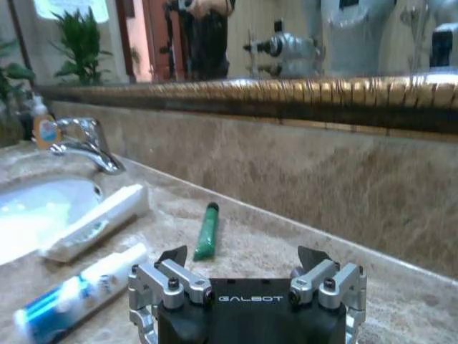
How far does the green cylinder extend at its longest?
3.6 inches.
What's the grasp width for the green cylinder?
1.1 inches.
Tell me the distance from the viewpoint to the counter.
10.6 inches.
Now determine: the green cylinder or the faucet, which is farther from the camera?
The faucet.
